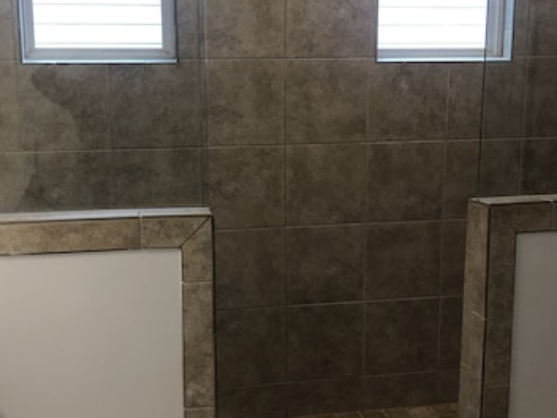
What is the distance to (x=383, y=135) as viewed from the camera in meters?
3.15

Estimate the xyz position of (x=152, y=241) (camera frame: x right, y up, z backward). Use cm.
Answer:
(-30, -8, -187)

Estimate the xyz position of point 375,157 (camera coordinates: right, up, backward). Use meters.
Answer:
(0.39, 0.20, -3.16)

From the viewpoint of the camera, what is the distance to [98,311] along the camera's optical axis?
189 cm

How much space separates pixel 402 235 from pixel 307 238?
0.40m

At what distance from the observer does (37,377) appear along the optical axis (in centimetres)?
190

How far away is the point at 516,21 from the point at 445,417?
68.5 inches

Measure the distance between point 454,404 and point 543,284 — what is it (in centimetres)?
144

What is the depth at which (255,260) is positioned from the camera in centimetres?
315

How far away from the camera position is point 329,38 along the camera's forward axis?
3.03 metres

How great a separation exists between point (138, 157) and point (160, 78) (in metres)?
0.24

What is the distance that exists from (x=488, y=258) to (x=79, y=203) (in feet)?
3.45

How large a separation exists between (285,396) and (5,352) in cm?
163

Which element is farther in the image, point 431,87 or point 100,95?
point 431,87

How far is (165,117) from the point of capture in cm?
207

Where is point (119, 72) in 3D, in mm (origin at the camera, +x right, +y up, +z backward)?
(-418, 359, -2076)

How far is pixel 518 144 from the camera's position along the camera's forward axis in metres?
2.23

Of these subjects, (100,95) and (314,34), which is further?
(314,34)

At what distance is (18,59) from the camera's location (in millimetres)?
2029

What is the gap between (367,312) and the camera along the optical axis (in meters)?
3.30

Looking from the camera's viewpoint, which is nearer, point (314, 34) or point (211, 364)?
point (211, 364)
